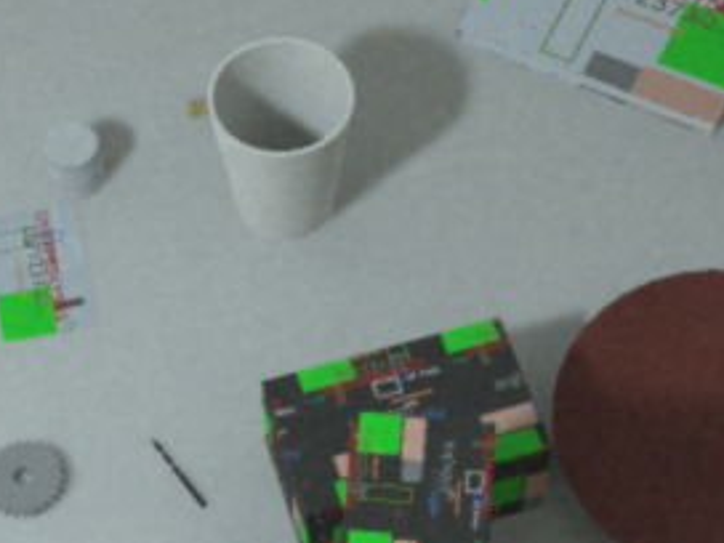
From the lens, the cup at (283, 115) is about 128.6 centimetres away.
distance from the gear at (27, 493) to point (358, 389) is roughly 18.9 centimetres
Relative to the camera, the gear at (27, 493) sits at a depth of 119.6 centimetres.
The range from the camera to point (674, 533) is 118.2 centimetres.
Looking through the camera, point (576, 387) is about 122.3 centimetres away.
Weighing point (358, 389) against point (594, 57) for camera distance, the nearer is point (358, 389).
